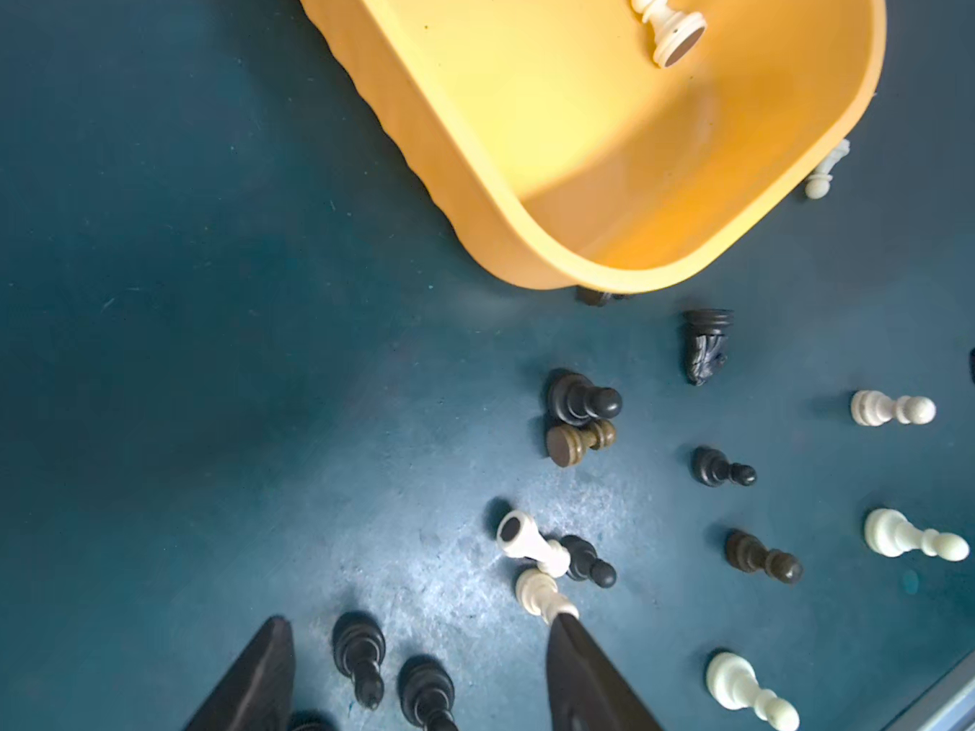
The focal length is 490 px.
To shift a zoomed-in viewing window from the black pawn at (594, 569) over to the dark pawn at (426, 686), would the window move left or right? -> left
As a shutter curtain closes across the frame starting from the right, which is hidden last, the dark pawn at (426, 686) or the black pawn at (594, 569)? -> the dark pawn
